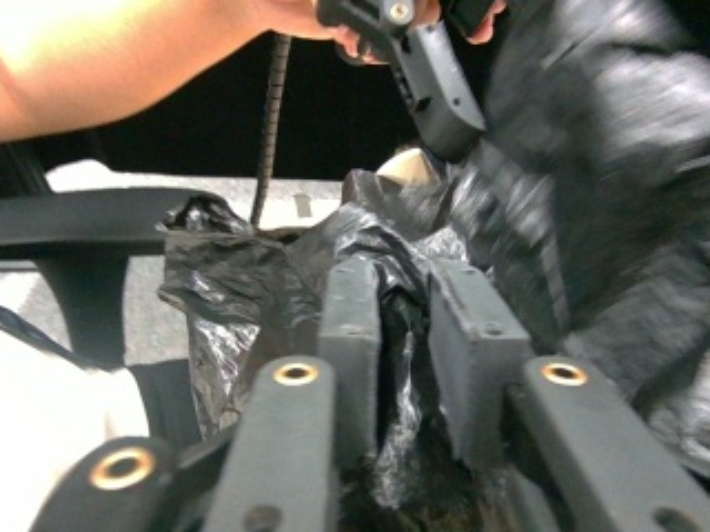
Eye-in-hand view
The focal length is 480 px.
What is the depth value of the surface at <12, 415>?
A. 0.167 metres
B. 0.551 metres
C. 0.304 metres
C. 0.304 metres
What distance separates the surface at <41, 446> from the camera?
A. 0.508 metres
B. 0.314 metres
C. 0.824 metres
B. 0.314 metres
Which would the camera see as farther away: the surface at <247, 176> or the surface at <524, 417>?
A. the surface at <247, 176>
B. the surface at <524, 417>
A. the surface at <247, 176>
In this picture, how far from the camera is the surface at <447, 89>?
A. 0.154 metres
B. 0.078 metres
A. 0.154 metres
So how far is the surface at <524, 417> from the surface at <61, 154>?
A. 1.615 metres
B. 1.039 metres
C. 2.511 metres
A. 1.615 metres
